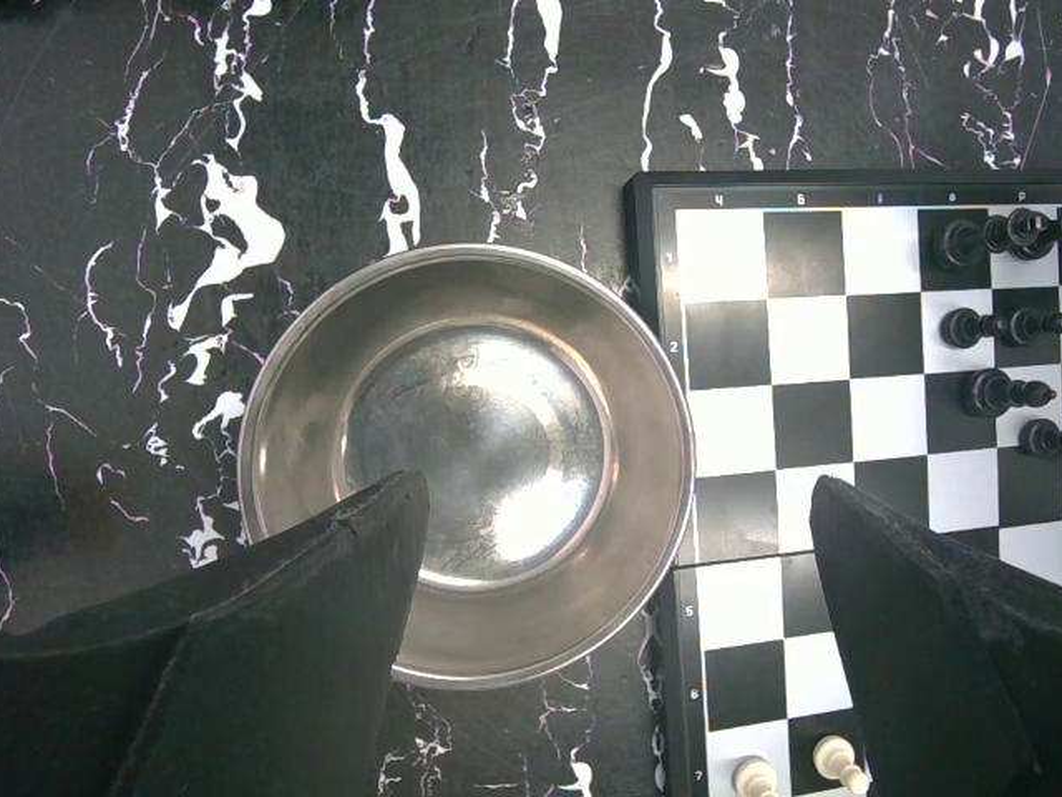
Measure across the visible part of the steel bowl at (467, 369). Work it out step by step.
Physical size ≈ 13.8 cm
Edges: (312, 305), (638, 609)
Size in the image = √((638 - 312)² + (609 - 305)²) = 446 px
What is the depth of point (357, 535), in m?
0.11
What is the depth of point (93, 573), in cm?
23.7
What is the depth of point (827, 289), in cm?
26.8
